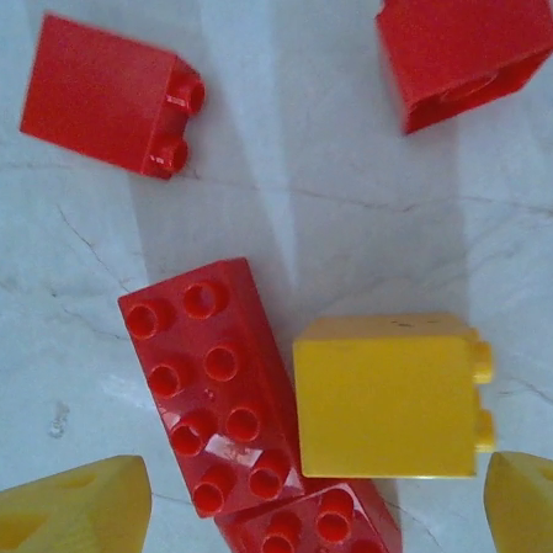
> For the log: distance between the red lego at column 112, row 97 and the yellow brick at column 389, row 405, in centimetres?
10.2 cm.
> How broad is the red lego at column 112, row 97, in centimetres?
4.1 cm.
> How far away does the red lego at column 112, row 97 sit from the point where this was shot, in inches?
4.8 in.
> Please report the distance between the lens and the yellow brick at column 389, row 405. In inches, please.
4.1 in.
